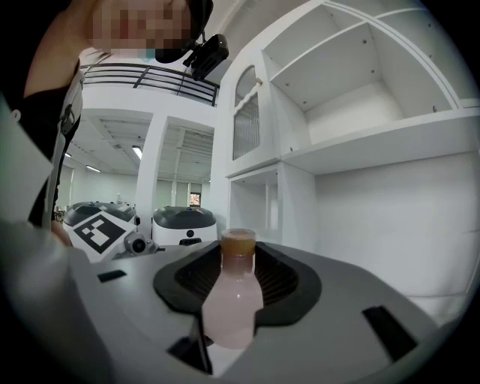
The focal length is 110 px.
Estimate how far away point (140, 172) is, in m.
1.133
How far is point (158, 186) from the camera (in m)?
4.566
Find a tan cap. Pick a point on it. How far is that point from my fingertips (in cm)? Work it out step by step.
Where the fingertips would meet: at (233, 243), depth: about 10.7 cm
Tan cap: at (238, 244), depth: about 9.0 cm
Ahead = object depth - fingertip depth = 9.0 - 10.7 = -1.7 cm
Right of the fingertips: about 0.5 cm
Down from the fingertips: about -0.6 cm
Distance = sqrt(ahead^2 + right^2 + down^2) = sqrt((-1.7)^2 + 0.5^2 + (-0.6)^2) = 1.9 cm
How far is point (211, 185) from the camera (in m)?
1.572
